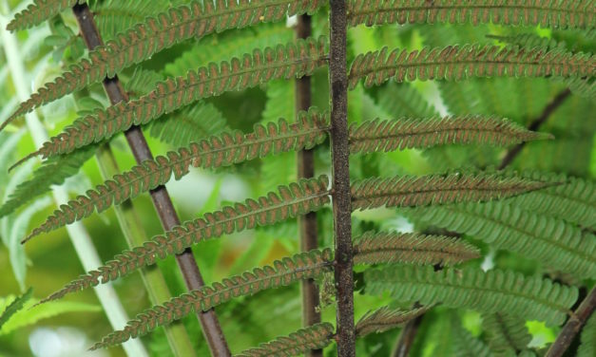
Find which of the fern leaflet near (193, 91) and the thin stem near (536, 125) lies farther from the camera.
Between the fern leaflet near (193, 91) and the thin stem near (536, 125), the one lying at greater depth is the thin stem.
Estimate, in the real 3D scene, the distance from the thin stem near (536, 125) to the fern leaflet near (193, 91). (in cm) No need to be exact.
The direct distance between the thin stem near (536, 125) and the fern leaflet near (193, 91) works out to 20 centimetres.
